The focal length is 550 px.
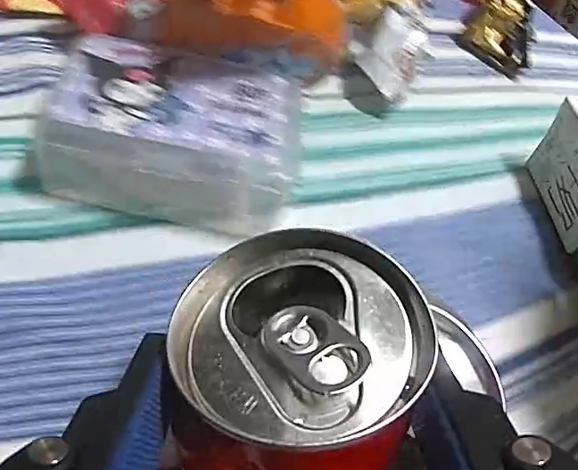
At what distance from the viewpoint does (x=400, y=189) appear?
0.230 metres

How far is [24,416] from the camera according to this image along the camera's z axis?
134 mm

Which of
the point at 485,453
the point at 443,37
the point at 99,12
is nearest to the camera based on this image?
the point at 485,453

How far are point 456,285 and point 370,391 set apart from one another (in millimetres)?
119

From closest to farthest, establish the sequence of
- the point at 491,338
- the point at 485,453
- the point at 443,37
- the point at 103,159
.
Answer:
the point at 485,453
the point at 103,159
the point at 491,338
the point at 443,37

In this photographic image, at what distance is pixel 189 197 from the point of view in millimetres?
179

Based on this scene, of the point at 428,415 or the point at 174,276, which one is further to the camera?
the point at 174,276

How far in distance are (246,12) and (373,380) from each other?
0.136 m

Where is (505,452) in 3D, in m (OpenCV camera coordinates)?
(0.034, 0.034, 0.076)

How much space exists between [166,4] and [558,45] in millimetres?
343

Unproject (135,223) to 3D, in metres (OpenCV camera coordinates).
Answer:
(-0.053, -0.004, 0.184)

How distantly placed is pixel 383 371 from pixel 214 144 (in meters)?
0.099

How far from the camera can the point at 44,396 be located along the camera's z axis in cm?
14.0

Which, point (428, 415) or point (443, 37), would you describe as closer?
point (428, 415)

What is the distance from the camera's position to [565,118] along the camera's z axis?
22.7cm

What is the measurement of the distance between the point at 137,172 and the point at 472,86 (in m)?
0.215

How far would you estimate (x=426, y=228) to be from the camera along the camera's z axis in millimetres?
220

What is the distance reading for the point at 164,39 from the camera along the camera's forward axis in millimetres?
192

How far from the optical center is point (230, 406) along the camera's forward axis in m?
0.097

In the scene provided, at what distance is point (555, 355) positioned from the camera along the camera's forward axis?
0.196 metres

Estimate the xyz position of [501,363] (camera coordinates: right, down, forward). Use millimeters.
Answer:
(78, 48, 187)

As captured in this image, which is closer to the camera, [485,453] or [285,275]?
[485,453]
